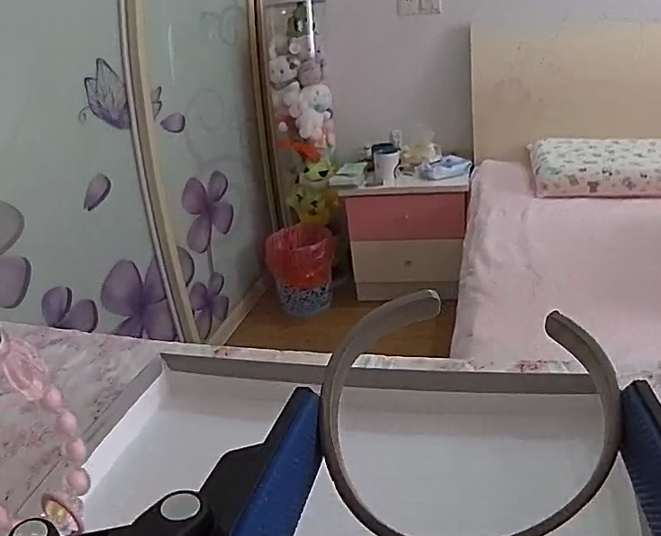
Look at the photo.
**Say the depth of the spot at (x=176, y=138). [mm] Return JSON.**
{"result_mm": 1709}

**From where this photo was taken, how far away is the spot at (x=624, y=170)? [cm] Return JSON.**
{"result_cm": 154.3}

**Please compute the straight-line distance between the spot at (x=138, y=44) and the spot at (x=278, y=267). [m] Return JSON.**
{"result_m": 0.954}

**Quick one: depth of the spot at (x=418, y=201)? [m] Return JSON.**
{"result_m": 1.919}

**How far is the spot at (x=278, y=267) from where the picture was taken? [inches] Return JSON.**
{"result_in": 81.0}

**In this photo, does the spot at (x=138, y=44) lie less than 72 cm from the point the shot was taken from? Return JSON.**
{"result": false}

